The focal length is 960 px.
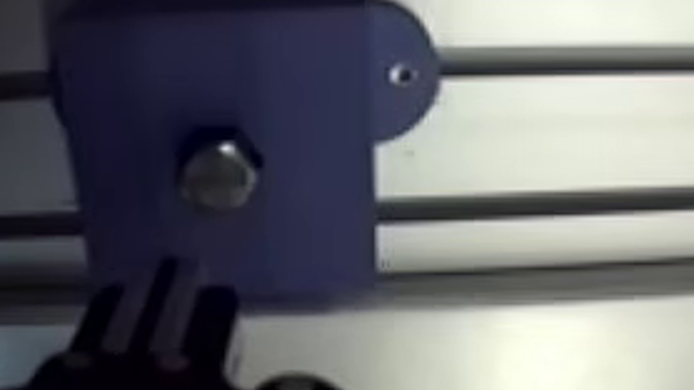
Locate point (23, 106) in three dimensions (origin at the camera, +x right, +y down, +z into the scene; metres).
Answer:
(-0.104, -0.029, 0.295)

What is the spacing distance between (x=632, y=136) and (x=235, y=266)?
142 millimetres

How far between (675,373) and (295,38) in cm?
20.2

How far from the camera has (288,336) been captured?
0.322 m

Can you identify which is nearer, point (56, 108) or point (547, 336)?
point (56, 108)

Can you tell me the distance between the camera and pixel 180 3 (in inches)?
8.87

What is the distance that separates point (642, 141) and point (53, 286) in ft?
0.682

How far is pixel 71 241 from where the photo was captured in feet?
1.043

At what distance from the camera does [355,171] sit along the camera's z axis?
230 mm

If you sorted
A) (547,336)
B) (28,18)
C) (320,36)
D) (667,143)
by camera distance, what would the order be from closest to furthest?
(320,36) → (28,18) → (667,143) → (547,336)

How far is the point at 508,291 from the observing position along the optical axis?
32.1 cm

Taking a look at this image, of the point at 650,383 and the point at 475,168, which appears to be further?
the point at 650,383

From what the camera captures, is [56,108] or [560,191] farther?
[560,191]

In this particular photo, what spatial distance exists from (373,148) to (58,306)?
0.478 ft

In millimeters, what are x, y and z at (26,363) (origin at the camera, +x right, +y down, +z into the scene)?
(-113, 59, 320)

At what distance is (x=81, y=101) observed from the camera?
8.70 inches

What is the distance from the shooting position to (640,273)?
324 millimetres

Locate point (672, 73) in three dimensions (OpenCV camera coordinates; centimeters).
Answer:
(10.5, -3.9, 29.5)

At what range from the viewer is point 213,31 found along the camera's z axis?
0.216 metres

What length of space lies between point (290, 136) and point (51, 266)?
137mm

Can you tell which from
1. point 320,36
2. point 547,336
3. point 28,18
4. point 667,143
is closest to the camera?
point 320,36

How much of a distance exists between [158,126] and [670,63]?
168 mm

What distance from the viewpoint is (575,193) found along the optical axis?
1.044 feet
